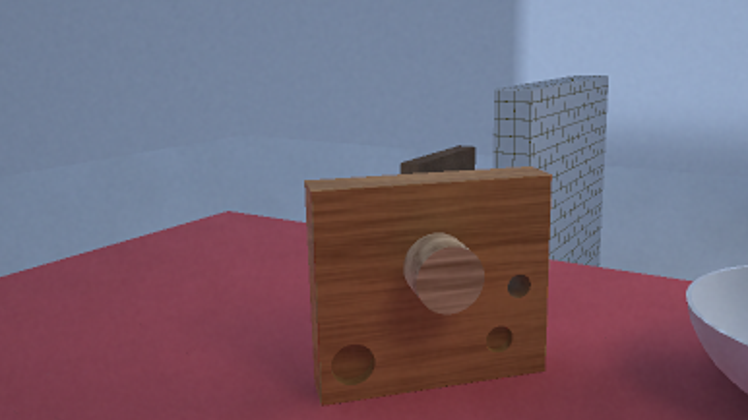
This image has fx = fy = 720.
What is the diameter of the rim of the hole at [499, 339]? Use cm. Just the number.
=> 1.7
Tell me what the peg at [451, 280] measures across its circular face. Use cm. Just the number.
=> 3.8
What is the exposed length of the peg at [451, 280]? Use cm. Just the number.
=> 2.8
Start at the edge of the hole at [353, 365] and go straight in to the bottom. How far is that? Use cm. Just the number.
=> 0.9
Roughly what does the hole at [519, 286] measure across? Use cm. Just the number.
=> 1.5
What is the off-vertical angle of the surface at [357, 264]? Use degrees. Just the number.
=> 0
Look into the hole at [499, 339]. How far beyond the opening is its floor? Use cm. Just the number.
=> 0.7
